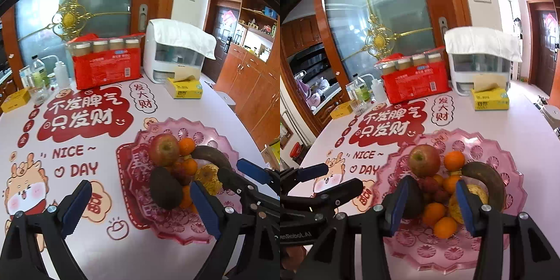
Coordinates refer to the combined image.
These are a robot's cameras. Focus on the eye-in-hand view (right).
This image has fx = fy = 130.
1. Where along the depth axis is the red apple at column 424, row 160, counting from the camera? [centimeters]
around 23.6 cm
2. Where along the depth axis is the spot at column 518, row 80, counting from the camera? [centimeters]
around 215.5 cm
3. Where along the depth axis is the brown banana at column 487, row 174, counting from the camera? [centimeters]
around 20.3 cm
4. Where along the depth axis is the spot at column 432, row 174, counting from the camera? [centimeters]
around 24.2 cm
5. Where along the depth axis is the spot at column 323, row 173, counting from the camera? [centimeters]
around 15.9 cm
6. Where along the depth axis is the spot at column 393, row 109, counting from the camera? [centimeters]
around 56.8 cm
